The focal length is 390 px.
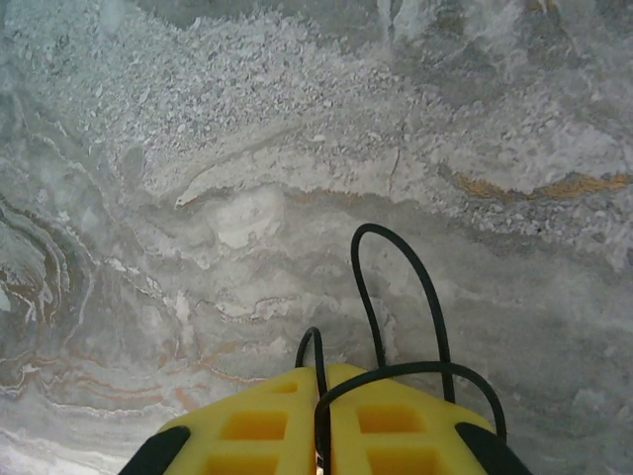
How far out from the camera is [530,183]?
0.084 meters

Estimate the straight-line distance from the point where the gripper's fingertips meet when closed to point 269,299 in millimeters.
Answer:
28

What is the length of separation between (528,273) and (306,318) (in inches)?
2.18

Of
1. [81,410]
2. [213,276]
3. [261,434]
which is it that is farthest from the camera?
[81,410]

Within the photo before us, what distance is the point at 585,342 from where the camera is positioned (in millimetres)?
80

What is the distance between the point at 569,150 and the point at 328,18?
0.223 feet

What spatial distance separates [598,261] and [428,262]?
1.35 inches

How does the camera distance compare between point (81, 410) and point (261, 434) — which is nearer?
point (261, 434)

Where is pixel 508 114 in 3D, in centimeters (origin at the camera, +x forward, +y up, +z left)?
(8.5, 2.8, -4.3)

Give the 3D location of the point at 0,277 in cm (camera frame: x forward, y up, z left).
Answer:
(16.1, -1.7, 13.4)

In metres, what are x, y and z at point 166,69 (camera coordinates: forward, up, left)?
(0.125, 0.055, 0.049)

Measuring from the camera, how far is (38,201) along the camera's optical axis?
151 mm

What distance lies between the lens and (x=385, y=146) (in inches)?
3.80

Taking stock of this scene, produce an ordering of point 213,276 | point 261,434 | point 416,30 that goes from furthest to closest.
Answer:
point 213,276, point 416,30, point 261,434

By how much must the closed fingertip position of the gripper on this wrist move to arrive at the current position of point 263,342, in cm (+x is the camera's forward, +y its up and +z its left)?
(1.7, 0.5, 1.7)

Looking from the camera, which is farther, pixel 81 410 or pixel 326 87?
pixel 81 410

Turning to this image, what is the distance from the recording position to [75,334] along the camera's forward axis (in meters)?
0.143

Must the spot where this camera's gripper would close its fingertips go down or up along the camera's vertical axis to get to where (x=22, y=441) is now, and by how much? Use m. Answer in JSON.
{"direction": "down", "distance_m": 0.047}

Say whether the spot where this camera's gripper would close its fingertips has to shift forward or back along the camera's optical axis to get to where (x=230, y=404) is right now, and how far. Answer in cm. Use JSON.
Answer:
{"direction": "back", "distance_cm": 2.1}

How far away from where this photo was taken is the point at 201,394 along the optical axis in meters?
0.119

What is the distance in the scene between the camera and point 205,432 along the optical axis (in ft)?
0.205

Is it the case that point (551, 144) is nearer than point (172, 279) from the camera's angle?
Yes

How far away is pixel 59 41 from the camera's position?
0.146 metres

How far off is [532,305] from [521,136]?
1.46 inches

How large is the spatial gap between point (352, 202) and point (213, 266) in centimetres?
4.8

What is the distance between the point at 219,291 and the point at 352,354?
0.146 feet

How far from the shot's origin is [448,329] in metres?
0.090
